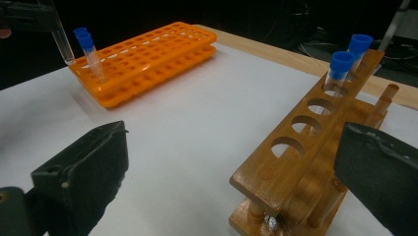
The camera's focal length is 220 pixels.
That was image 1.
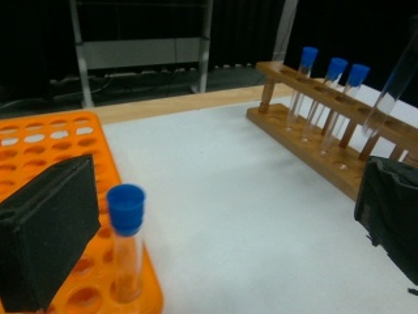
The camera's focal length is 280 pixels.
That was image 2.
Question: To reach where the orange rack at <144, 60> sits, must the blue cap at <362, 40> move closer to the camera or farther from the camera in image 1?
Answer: Farther.

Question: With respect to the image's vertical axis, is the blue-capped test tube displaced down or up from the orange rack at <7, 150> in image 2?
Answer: Up.

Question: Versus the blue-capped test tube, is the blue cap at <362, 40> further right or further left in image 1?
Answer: Right.

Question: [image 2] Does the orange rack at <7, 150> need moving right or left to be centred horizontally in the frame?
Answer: Right.

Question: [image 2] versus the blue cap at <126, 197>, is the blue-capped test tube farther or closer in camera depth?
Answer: Farther.

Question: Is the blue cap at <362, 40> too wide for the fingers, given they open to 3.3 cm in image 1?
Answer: Nope.

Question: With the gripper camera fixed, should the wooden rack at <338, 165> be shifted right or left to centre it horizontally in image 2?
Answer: Left.

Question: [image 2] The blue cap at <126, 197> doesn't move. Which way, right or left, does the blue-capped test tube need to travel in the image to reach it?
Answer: Left.

